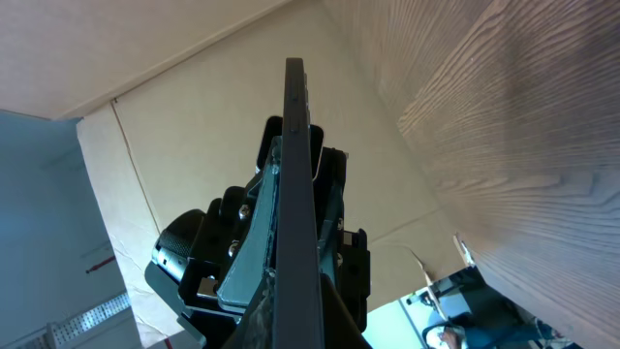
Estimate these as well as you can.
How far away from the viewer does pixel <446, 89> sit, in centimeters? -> 42.0 cm
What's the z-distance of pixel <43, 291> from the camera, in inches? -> 91.1 in
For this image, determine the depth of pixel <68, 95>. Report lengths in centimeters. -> 72.1 cm
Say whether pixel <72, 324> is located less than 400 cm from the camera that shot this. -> Yes
